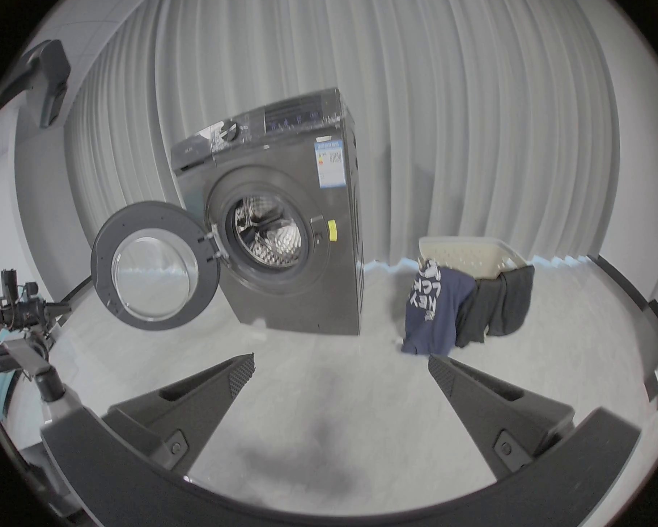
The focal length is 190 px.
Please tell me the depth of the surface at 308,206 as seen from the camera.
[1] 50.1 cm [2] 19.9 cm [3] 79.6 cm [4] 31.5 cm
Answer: 1
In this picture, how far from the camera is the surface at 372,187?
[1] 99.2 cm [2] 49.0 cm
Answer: 1
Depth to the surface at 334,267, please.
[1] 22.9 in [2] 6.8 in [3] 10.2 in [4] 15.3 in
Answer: 1
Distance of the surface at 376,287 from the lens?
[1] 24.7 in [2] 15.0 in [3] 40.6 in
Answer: 3
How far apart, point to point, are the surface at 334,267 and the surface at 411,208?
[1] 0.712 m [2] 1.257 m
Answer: 1
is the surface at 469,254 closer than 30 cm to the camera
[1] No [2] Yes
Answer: 1
